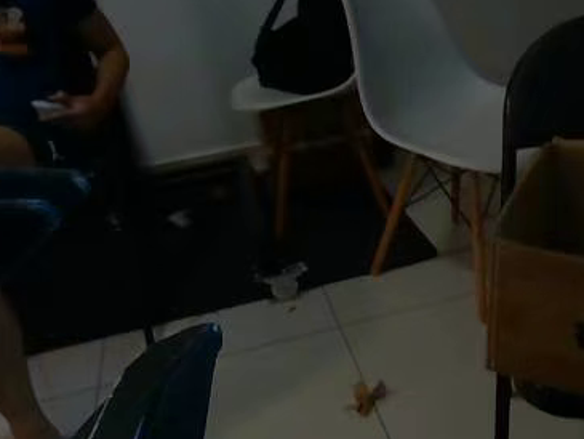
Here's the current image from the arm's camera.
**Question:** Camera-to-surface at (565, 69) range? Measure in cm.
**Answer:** 85.1

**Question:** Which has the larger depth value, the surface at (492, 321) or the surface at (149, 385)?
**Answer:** surface at (492, 321)

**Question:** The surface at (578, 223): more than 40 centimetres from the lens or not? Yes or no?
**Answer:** Yes

